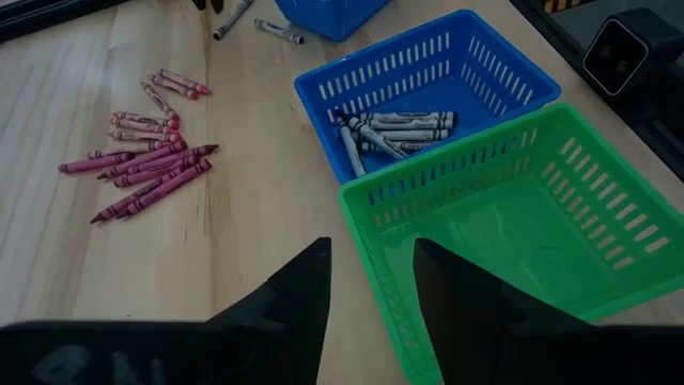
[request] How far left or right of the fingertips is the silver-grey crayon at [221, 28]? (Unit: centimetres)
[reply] left by 16.3 centimetres
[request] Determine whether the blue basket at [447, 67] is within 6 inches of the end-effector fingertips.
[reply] no
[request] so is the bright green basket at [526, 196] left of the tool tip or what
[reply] no
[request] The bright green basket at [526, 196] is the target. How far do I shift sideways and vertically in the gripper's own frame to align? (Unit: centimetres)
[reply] right by 11.7 centimetres, then down by 2.7 centimetres
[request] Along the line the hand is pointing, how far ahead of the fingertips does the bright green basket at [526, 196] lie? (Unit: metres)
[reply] approximately 0.131 metres
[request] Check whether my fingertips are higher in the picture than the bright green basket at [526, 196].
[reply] no
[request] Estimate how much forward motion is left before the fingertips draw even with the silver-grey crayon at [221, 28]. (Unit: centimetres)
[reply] approximately 37.2 centimetres
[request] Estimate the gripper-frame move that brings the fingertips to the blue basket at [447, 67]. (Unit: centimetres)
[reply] right by 8.0 centimetres, then up by 5.7 centimetres, then forward by 22.7 centimetres
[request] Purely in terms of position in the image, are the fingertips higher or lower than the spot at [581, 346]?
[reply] higher
